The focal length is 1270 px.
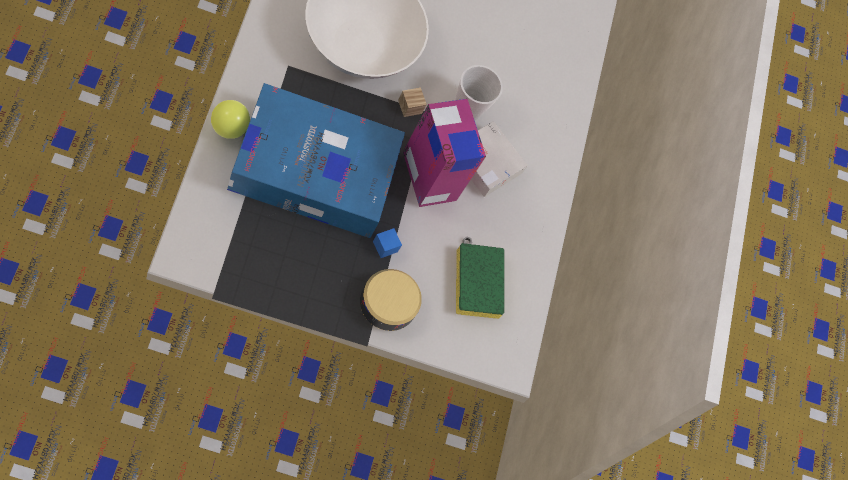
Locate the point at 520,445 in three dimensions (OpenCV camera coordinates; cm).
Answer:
(19.0, 40.4, 249.6)

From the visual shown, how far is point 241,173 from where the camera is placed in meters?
1.794

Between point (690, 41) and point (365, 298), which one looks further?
point (690, 41)

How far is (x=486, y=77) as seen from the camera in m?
1.960

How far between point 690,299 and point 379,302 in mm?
450

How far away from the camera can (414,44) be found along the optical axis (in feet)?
6.490

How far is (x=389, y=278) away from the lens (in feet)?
5.967

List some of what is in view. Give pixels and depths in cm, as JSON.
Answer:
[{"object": "box", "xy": [443, 152], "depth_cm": 177.8}, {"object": "block", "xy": [412, 102], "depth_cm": 194.5}]

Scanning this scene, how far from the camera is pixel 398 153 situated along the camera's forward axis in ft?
6.130

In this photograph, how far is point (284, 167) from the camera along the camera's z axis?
5.951 ft

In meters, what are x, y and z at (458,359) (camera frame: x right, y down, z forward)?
(0.050, 0.173, 1.836)

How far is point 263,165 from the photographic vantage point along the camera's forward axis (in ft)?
5.928

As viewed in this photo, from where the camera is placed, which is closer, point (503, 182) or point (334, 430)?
point (503, 182)

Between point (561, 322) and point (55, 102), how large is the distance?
1.152 meters

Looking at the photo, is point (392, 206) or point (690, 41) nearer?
point (392, 206)

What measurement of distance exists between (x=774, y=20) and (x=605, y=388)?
2.109 ft

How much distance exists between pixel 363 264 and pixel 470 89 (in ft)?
1.128

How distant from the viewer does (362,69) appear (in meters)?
1.973
